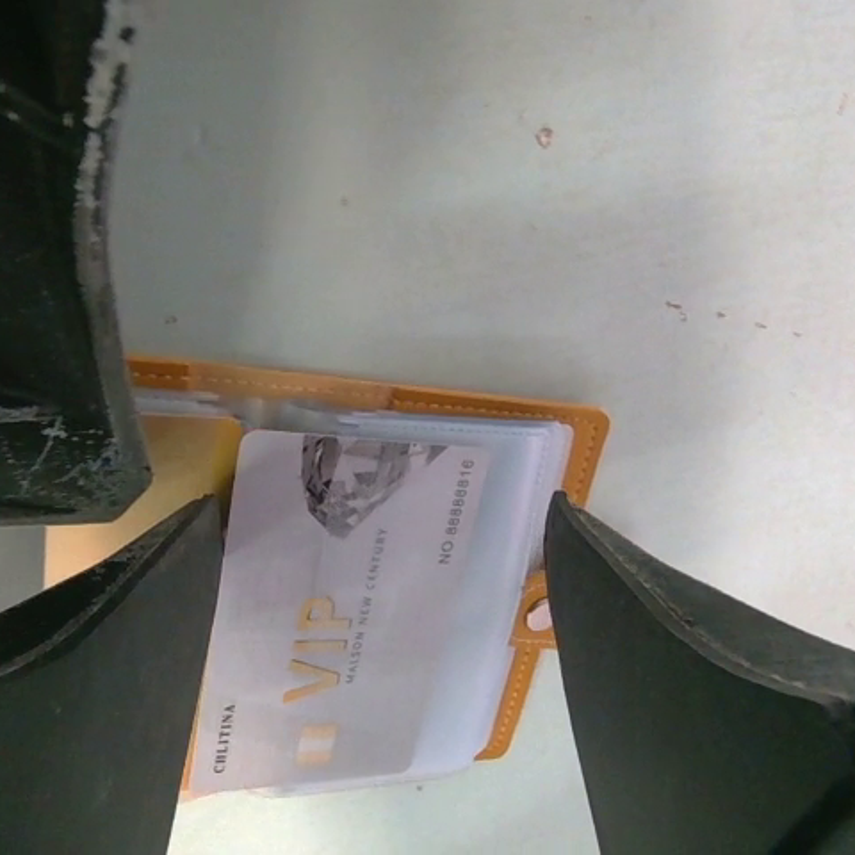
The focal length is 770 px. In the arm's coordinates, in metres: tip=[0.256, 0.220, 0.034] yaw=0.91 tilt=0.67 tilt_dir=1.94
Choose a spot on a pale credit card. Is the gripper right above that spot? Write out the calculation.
Pale credit card: pixel (353, 508)
Going straight down, the gripper lands at: (356, 488)
Gap right in the picture ≈ -0.001 m
Gap up in the picture ≈ -0.005 m
Picture right, in the arm's axes = (cos(yaw), sin(yaw)) = (cos(0.91), sin(0.91)) = (0.614, 0.790)
Picture up, in the arm's axes = (-sin(yaw), cos(yaw)) = (-0.790, 0.614)
Move = gap right * picture right + gap up * picture up = -0.001 * (0.614, 0.790) + (-0.005) * (-0.790, 0.614) = (0.003, -0.004) m
New position = tip + move = (0.256, 0.220) + (0.003, -0.004) = (0.259, 0.216) m
Length of the move = sqrt(0.003^2 + (-0.004)^2) = 0.005 m
Lined up (within 0.02 m)? 0.005 < 0.02, so yes
